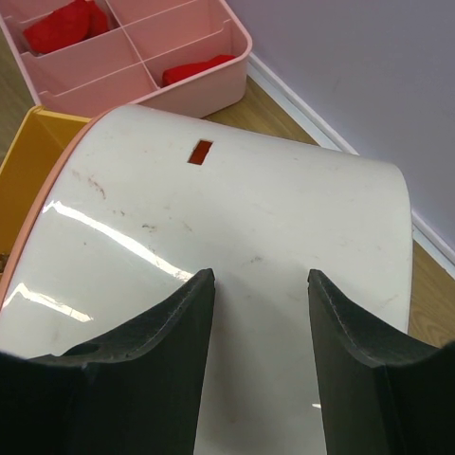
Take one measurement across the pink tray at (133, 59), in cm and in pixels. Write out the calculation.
True span ≈ 24.1 cm
Opposite edges: (16, 58), (246, 58)
Span in pixels = 246 − 16 = 230 px
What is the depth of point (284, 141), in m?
0.21
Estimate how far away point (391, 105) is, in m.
0.38
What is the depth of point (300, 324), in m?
0.15
